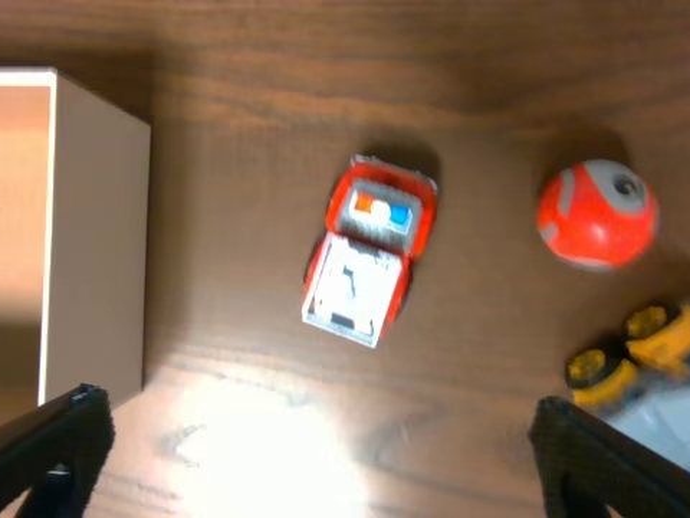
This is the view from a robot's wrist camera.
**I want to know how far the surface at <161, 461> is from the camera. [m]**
0.316 meters

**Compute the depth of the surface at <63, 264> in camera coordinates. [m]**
0.225 meters

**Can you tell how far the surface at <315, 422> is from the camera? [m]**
0.310 meters

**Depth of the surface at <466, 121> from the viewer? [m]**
0.303 meters

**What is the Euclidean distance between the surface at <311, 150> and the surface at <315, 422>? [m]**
0.181 meters

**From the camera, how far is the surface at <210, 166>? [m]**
0.312 meters

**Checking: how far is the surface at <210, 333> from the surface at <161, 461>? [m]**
0.097 meters

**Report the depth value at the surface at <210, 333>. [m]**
0.313 meters

